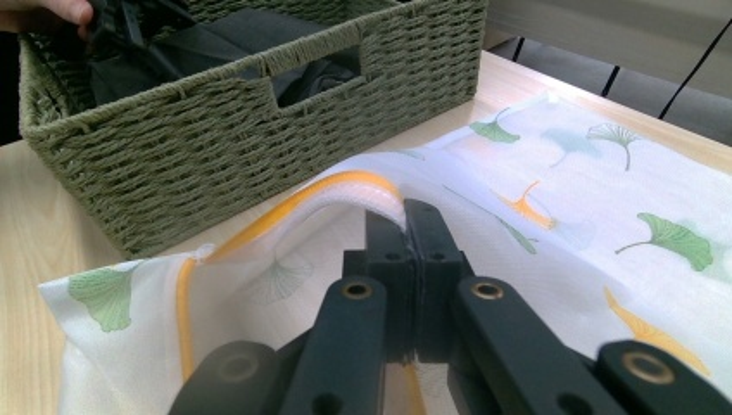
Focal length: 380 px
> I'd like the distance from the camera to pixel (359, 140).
34.9 centimeters.
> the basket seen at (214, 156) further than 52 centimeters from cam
Nope.
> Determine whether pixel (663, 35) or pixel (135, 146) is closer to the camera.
Pixel (135, 146).
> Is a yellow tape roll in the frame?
Nope.
